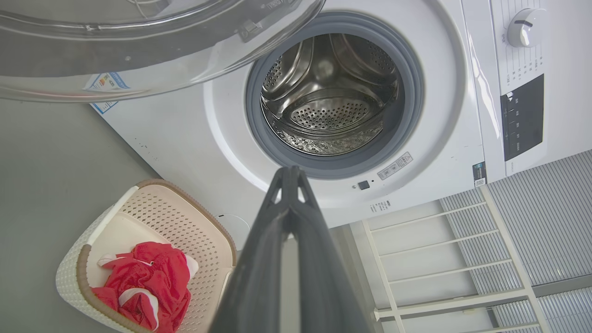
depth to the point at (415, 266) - 78.7 in
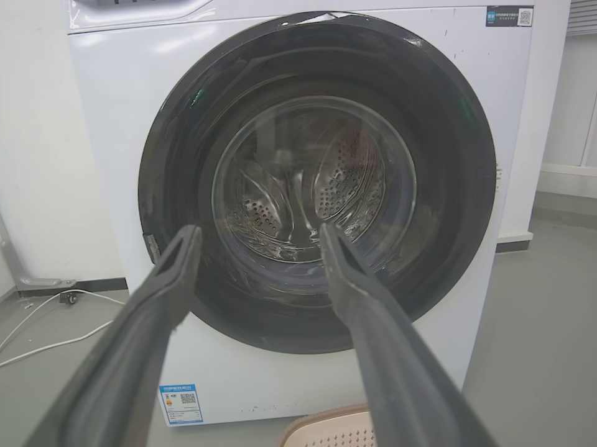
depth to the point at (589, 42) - 57.5 in
